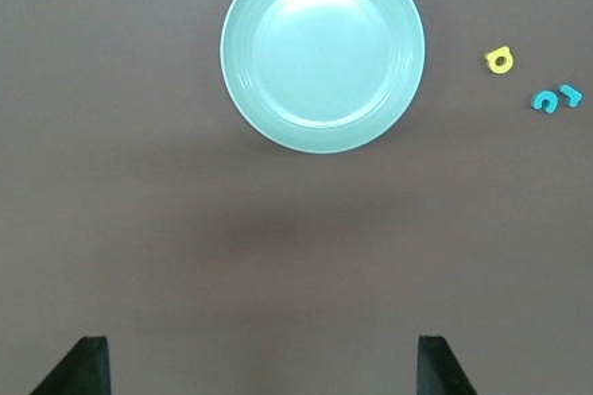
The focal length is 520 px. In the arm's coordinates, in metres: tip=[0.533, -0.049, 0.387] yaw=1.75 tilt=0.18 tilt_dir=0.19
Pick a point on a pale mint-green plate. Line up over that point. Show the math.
Pale mint-green plate: pixel (322, 49)
Where the gripper would land: (286, 113)
Error right in the image ≈ 0.038 m
Error up in the image ≈ 0.064 m
Image right, in the arm's axes = (cos(yaw), sin(yaw)) = (cos(1.75), sin(1.75)) = (-0.178, 0.984)
Image up, in the arm's axes = (-sin(yaw), cos(yaw)) = (-0.984, -0.178)
Move = error right × image right + error up × image up = 0.038 × (-0.178, 0.984) + 0.064 × (-0.984, -0.178) = (-0.070, 0.026) m
New position = tip + move = (0.533, -0.049) + (-0.070, 0.026) = (0.463, -0.023) m
Distance to move = √((-0.070)² + 0.026²) = 0.075 m
Lined up to begin with (within 0.02 m)? 0.075 ≥ 0.02, so no
